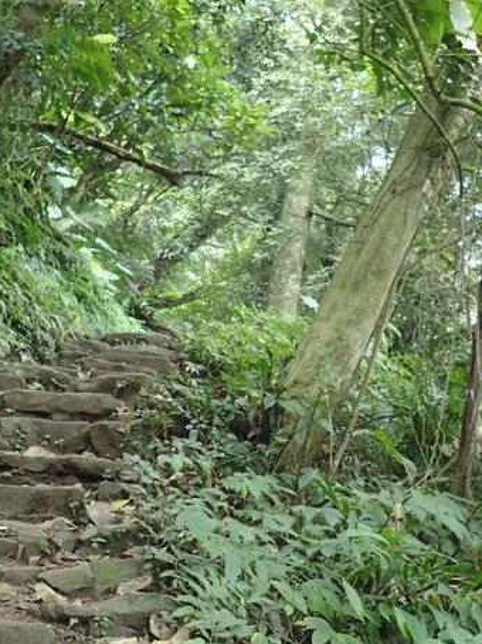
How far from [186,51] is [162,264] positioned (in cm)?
803

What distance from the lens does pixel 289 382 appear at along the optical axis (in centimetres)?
476

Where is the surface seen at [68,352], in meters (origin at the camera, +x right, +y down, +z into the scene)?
(-1.52, 0.28, 7.34)

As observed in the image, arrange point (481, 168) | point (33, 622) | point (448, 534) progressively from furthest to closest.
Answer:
point (481, 168) → point (448, 534) → point (33, 622)

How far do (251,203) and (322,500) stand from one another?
382 inches

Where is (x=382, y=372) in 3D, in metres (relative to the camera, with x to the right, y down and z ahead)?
(0.94, 0.35, 5.66)

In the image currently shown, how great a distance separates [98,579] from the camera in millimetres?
3491

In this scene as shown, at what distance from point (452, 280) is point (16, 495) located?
280 cm

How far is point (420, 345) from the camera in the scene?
5.48 metres

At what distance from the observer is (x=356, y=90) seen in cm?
1093

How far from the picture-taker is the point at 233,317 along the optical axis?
33.0 ft

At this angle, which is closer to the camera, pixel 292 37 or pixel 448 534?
pixel 448 534

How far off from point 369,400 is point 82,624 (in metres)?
2.58

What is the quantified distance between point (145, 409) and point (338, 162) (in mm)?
6531

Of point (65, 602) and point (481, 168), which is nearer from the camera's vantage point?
point (65, 602)

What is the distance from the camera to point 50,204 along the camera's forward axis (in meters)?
9.52

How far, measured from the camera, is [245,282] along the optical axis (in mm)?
13554

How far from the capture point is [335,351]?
4660 mm

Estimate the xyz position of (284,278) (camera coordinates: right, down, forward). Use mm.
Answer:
(601, -570, 12019)

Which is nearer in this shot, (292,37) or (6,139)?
(6,139)

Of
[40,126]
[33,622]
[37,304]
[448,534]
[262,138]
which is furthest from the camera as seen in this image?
[262,138]

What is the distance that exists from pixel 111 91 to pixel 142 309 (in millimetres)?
3445

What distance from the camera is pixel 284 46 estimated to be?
13057 millimetres
